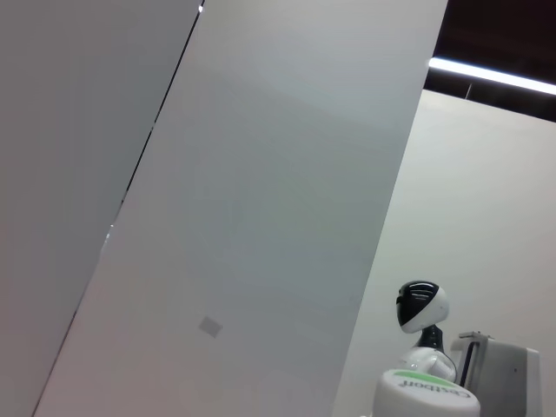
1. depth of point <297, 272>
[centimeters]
81
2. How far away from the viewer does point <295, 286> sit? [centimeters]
81
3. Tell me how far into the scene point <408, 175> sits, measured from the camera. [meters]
2.90
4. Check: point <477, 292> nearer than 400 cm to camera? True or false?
true
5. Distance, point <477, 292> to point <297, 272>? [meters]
2.21
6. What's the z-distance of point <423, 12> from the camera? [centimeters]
92
